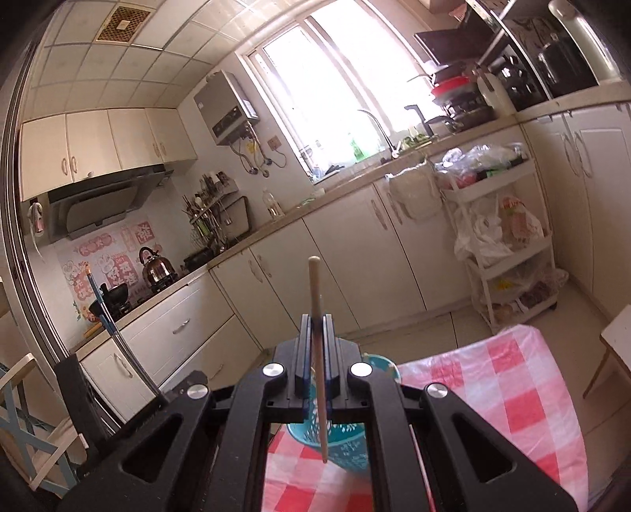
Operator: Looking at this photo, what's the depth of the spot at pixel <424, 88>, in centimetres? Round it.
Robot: 116 cm
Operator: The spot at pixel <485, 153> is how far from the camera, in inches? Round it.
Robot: 22 in
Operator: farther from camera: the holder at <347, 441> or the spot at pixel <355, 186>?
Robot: the spot at pixel <355, 186>
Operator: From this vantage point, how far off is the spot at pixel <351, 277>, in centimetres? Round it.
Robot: 119 cm
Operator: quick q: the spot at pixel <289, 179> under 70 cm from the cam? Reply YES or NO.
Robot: NO
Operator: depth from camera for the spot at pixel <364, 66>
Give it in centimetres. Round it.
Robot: 125 cm
